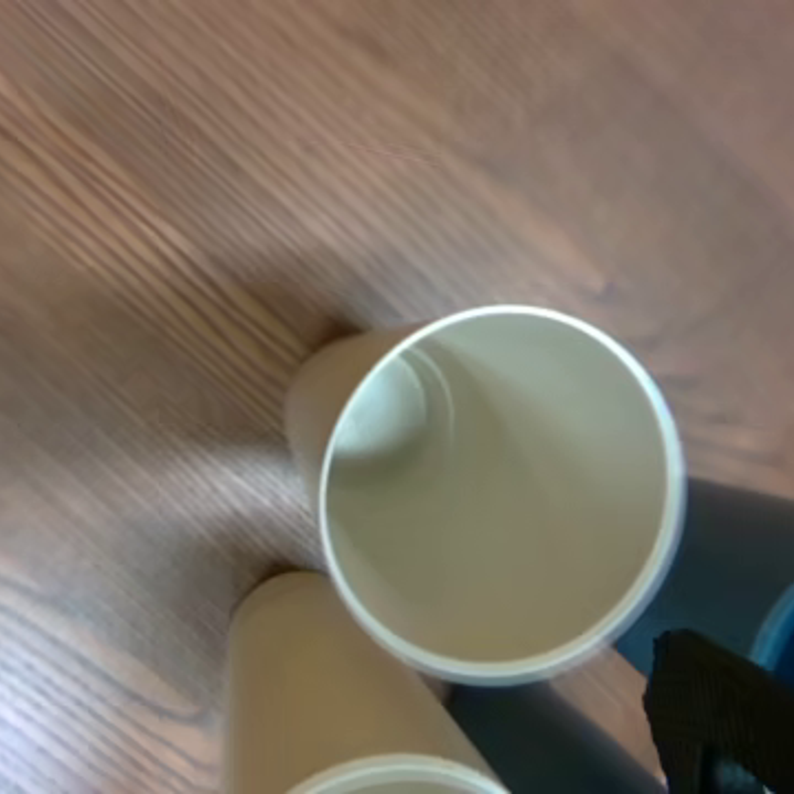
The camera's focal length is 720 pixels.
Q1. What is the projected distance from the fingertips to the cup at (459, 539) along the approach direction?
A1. 0.137m

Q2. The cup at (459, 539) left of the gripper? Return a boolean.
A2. false

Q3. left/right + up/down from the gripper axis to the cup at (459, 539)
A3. right: 0.056m, down: 0.085m

